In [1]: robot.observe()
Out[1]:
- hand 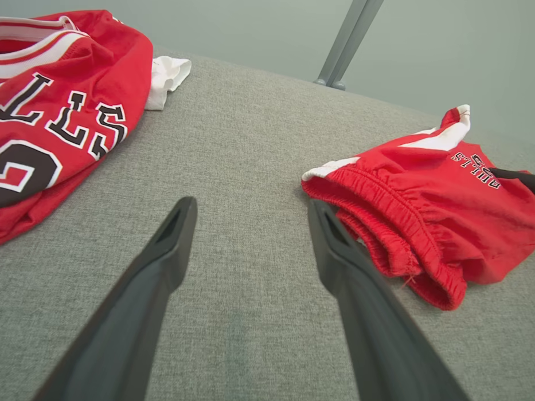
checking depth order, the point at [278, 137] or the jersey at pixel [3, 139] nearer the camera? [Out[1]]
the jersey at pixel [3, 139]
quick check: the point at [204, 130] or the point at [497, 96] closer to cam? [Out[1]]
the point at [204, 130]
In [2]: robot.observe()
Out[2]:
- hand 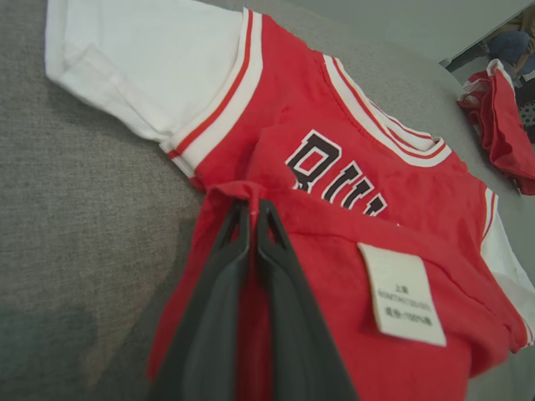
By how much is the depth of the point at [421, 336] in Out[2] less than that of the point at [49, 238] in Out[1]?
2.4 inches
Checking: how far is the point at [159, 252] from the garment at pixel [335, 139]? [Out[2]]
4.4 inches
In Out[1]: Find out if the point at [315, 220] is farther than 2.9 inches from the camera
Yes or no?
yes
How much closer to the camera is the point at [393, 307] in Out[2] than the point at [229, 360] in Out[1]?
2.3 inches
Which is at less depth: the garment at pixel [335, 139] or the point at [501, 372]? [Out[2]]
the garment at pixel [335, 139]
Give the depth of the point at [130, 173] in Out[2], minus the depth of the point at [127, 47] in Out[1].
-5.1 inches
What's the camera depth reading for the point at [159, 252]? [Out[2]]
4.3 inches
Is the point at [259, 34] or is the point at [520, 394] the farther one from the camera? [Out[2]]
the point at [520, 394]
